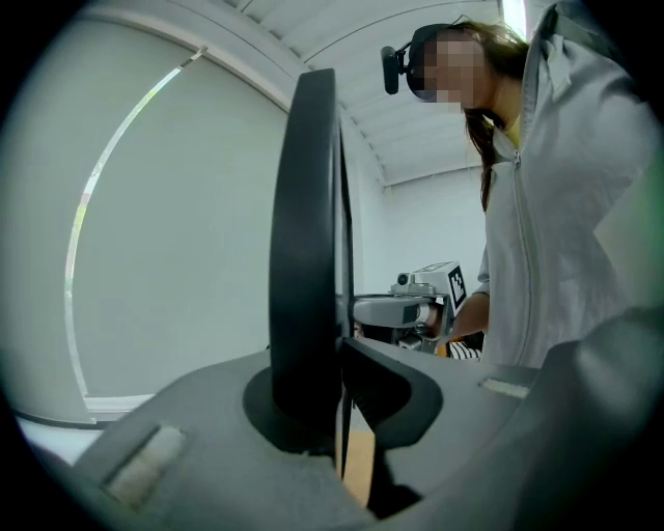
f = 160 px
The 3D distance between the surface at (409,217) and the surface at (434,236) comes to 48 cm.
The range from the camera to the surface at (283,123) is 100 cm.
Measured from the camera, the farther of the surface at (390,179) and the surface at (201,246) is the surface at (390,179).
The camera sees the surface at (465,191) at a depth of 184 cm.
